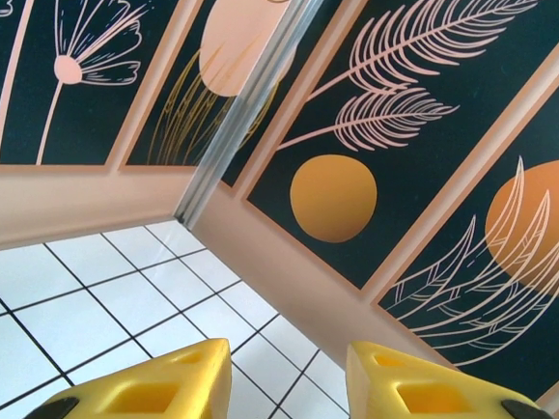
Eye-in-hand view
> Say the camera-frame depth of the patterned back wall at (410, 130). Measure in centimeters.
69.4
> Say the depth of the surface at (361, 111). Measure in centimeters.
72.5
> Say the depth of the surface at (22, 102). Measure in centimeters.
43.6
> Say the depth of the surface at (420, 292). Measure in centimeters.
71.4
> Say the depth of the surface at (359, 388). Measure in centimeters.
8.0
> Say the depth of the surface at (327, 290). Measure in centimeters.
78.4
